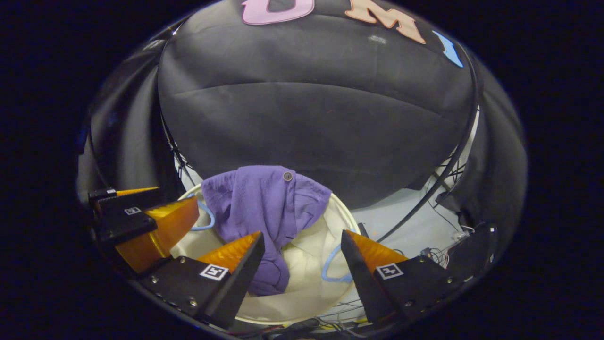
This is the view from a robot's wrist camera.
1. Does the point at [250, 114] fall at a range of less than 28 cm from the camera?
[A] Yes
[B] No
B
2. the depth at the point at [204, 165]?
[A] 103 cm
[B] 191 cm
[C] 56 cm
C
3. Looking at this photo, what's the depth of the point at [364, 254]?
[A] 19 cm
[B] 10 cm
B
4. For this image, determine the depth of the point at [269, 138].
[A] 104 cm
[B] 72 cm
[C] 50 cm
C
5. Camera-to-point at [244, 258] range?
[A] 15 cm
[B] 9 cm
B
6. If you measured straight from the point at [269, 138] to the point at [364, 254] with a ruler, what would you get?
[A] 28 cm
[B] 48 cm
B
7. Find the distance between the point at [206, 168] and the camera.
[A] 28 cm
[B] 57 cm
B
